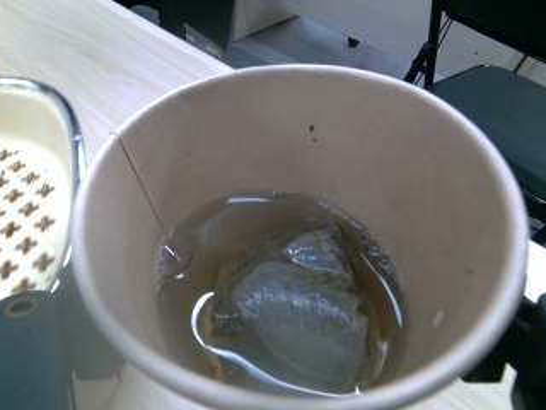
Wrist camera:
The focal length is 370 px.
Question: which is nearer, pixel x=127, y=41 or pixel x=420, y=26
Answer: Pixel x=127, y=41

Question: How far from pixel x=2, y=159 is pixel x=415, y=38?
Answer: 1.50 m

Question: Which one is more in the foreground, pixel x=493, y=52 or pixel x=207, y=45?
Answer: Pixel x=493, y=52

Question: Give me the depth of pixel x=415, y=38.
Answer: 1.39 m

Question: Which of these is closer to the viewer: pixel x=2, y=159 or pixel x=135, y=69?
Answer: Pixel x=2, y=159

